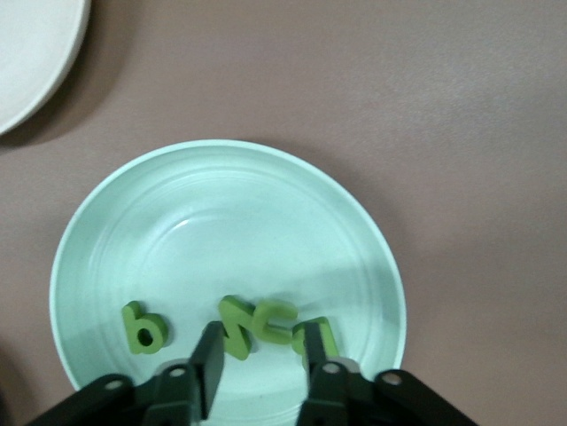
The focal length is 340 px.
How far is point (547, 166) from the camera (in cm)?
18.7
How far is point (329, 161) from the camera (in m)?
0.195
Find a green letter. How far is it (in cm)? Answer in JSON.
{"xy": [146, 330], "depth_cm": 21.4}
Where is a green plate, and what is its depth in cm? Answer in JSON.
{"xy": [199, 222], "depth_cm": 20.1}
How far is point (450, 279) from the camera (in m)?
0.201
